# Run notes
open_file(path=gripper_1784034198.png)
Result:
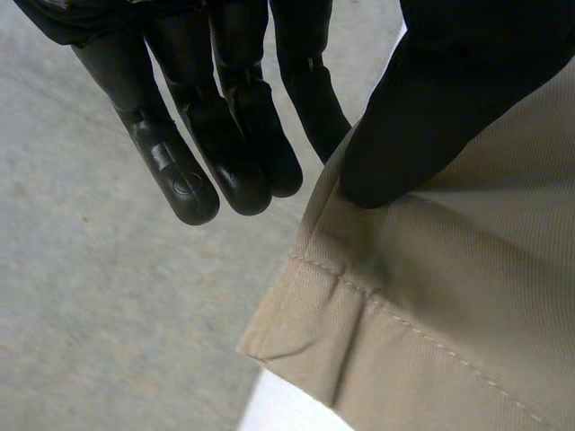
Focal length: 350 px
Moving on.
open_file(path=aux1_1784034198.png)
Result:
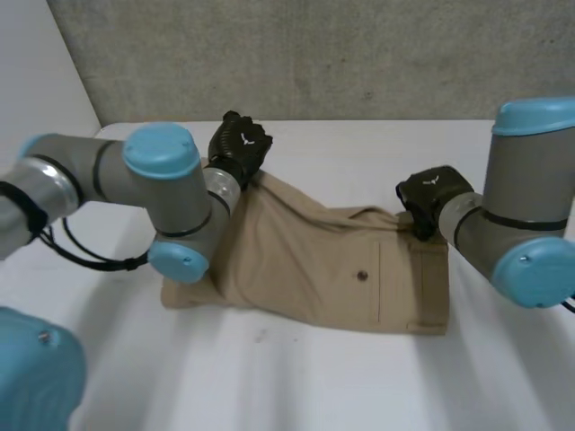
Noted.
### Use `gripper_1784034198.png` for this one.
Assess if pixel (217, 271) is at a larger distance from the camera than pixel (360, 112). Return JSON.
{"answer": false}

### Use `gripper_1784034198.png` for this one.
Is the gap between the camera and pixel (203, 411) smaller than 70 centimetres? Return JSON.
{"answer": true}

